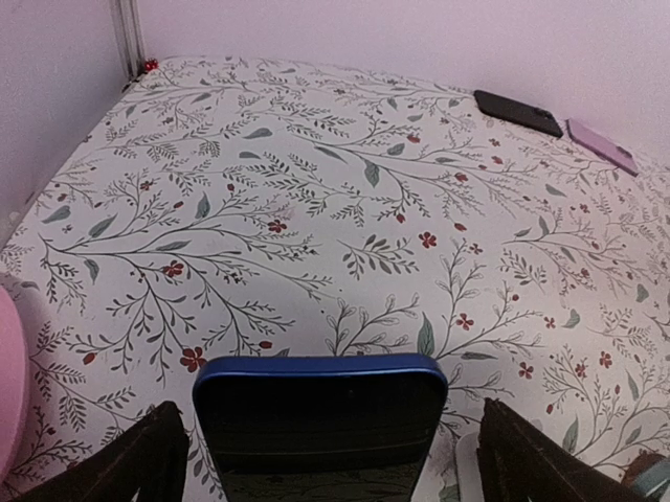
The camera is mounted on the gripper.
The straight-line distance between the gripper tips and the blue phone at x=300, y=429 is 1.2 cm.
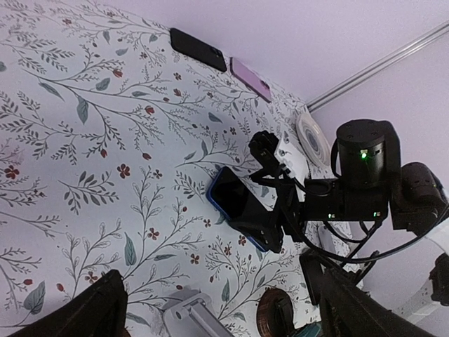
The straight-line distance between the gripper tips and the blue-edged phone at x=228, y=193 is 26.5 cm.
